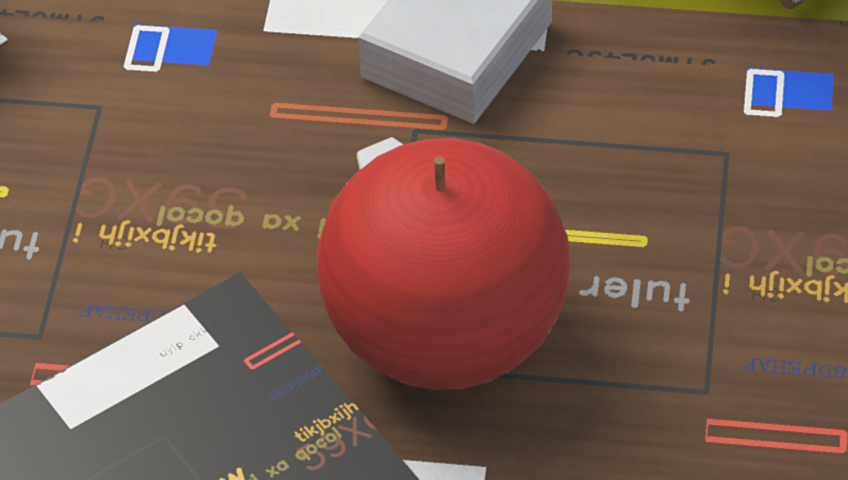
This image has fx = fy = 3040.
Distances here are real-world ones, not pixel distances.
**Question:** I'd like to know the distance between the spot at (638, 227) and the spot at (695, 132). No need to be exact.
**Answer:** ~37 mm

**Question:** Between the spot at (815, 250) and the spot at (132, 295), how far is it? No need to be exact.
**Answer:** ~179 mm

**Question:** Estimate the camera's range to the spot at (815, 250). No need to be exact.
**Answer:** ~796 mm

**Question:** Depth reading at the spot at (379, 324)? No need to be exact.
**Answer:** ~737 mm

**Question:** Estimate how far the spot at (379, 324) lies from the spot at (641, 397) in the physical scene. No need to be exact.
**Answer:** ~75 mm

